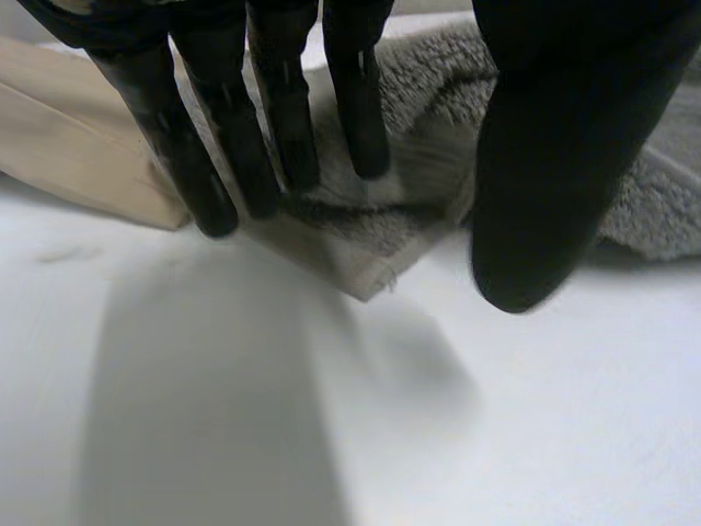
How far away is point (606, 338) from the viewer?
0.284 meters

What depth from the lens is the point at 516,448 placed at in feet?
0.770

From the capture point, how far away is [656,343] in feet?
0.926

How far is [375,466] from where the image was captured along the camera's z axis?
22.7 centimetres

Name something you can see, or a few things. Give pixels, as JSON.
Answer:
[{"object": "towel", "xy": [433, 89]}, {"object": "trousers", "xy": [66, 144]}]

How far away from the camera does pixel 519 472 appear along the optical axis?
227 millimetres

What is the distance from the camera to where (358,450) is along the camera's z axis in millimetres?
232

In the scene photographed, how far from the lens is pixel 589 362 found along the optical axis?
0.886 feet

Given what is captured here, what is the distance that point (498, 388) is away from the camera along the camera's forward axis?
10.07 inches
